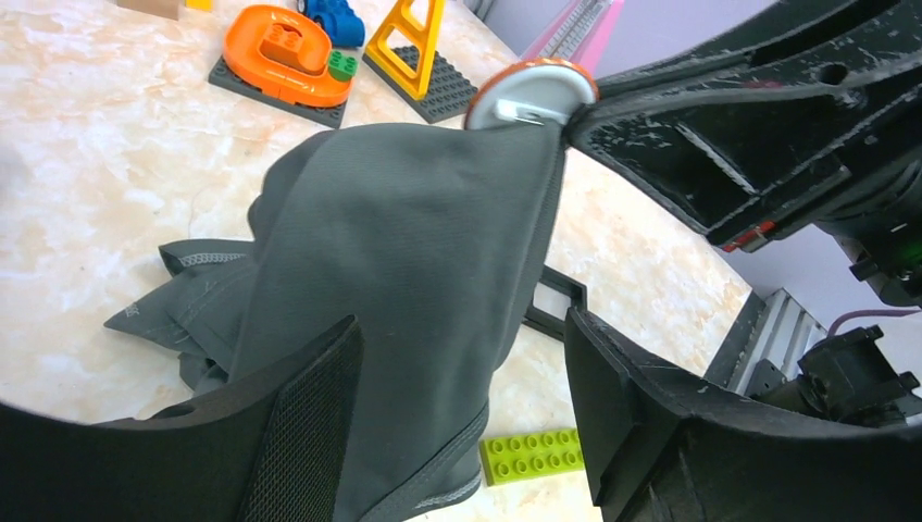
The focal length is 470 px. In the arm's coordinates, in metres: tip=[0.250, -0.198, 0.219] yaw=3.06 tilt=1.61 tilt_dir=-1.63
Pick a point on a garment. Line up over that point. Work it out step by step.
Garment: pixel (401, 212)
Going straight down, the gripper lands at: (458, 334)
Gap right in the picture ≈ -0.030 m
Gap up in the picture ≈ 0.021 m
Picture right, in the arm's axes = (cos(yaw), sin(yaw)) = (cos(3.06), sin(3.06)) = (-0.997, 0.082)
Picture up, in the arm's axes = (-sin(yaw), cos(yaw)) = (-0.082, -0.997)
Move = gap right * picture right + gap up * picture up = -0.030 * (-0.997, 0.082) + 0.021 * (-0.082, -0.997) = (0.028, -0.023) m
Target = tip + move = (0.250, -0.198) + (0.028, -0.023) = (0.278, -0.221) m
Length of the move = sqrt(0.028^2 + (-0.023)^2) = 0.036 m
Lined up to begin with (within 0.02 m)? 0.036 >= 0.02, so no
